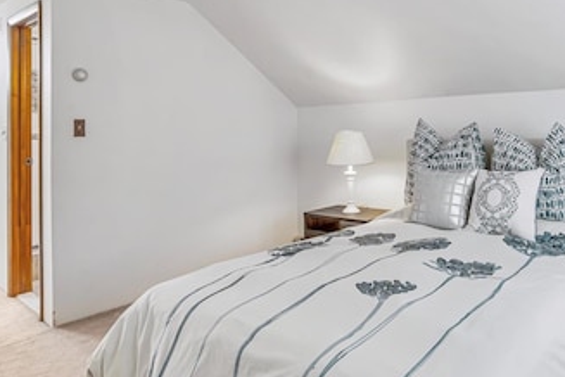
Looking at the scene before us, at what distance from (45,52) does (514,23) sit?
2.86 m

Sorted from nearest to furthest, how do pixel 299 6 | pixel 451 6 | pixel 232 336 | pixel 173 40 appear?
pixel 232 336
pixel 451 6
pixel 299 6
pixel 173 40

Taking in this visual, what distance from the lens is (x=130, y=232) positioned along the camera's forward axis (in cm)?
345

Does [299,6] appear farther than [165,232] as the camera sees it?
No

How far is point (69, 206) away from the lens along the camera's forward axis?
3167mm

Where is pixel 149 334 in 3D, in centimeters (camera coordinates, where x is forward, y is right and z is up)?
(169, -42, -47)

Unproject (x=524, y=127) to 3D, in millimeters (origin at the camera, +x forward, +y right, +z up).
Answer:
(2781, 1633, 409)

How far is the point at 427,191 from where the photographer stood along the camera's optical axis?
2517mm

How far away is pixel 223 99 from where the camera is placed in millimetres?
3861

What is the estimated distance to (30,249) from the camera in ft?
12.6

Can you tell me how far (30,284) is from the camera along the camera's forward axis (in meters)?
3.91

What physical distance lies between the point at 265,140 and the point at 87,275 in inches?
67.6

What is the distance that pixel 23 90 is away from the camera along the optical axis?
3699 millimetres

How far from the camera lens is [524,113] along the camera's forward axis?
278 centimetres

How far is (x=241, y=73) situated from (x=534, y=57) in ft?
7.83

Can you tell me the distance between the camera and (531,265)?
1.72 meters

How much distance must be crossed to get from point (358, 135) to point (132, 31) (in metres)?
1.78

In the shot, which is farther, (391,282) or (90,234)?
(90,234)

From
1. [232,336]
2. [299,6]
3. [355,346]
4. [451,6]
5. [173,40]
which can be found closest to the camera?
[355,346]

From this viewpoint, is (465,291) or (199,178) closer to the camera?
(465,291)

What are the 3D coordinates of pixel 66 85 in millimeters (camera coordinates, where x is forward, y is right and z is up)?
(3095, -1313, 670)

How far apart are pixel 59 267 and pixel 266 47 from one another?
2.06 m

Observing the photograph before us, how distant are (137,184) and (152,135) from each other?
36cm
